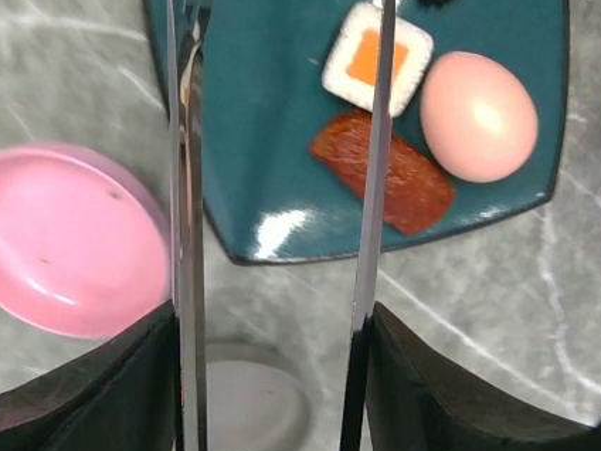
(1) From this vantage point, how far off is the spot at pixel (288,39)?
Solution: approximately 25.9 centimeters
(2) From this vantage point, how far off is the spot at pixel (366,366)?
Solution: approximately 13.1 centimeters
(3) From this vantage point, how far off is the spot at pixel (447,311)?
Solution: approximately 32.6 centimeters
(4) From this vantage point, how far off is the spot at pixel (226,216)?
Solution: approximately 28.2 centimeters
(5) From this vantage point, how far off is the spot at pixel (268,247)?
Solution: approximately 28.7 centimeters
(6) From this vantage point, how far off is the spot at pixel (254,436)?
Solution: approximately 35.0 centimeters
